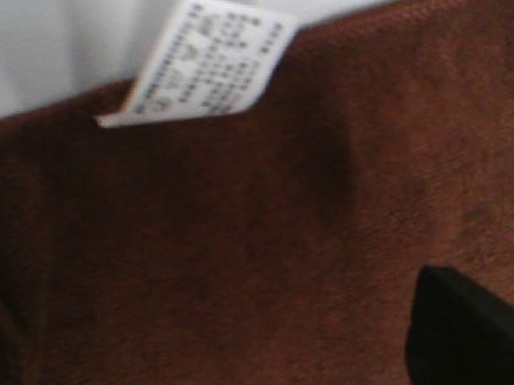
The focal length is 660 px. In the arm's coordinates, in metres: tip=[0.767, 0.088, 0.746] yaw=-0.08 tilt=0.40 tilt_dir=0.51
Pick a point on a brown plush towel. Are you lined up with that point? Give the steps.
Brown plush towel: pixel (188, 289)
Where the gripper would land: (169, 294)
Gap right in the image ~ 0.004 m
Gap up in the image ~ 0.000 m
Image right, in the arm's axes = (cos(yaw), sin(yaw)) = (cos(-0.08), sin(-0.08)) = (0.997, -0.080)
Image up, in the arm's axes = (-sin(yaw), cos(yaw)) = (0.080, 0.997)
Move = gap right * image right + gap up * image up = 0.004 * (0.997, -0.080) + 0.000 * (0.080, 0.997) = (0.004, 0.000) m
New position = tip + move = (0.767, 0.088) + (0.004, 0.000) = (0.771, 0.088) m
Length of the move = sqrt(0.004**2 + 0.000**2) = 0.004 m
Lined up (within 0.02 m)? 0.004 < 0.02, so yes
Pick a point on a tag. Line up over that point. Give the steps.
Tag: pixel (217, 50)
Where the gripper would land: (169, 294)
Gap right in the image ~ 0.001 m
Gap up in the image ~ 0.048 m
Image right, in the arm's axes = (cos(yaw), sin(yaw)) = (cos(-0.08), sin(-0.08)) = (0.997, -0.080)
Image up, in the arm's axes = (-sin(yaw), cos(yaw)) = (0.080, 0.997)
Move = gap right * image right + gap up * image up = 0.001 * (0.997, -0.080) + 0.048 * (0.080, 0.997) = (0.005, 0.048) m
New position = tip + move = (0.767, 0.088) + (0.005, 0.048) = (0.772, 0.136) m
Length of the move = sqrt(0.005**2 + 0.048**2) = 0.048 m
Lined up before moving (within 0.02 m)? 0.048 >= 0.02, so no
